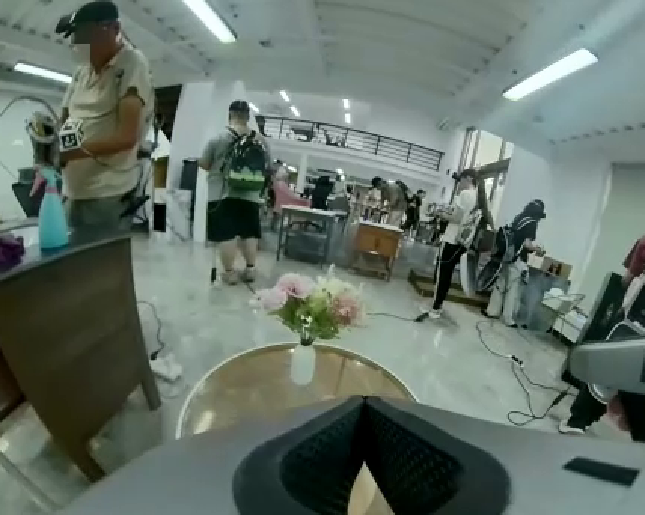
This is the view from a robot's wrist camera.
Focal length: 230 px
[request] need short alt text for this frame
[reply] People working in a bright, busy workshop
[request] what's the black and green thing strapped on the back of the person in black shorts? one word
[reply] backpack
[request] Depth estimate for the point at x=282, y=196, please.
[reply] 11.7 feet
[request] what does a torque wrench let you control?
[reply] how tight a bolt gets
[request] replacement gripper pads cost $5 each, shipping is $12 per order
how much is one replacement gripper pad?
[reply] $5
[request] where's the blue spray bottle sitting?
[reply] on the desk at the left
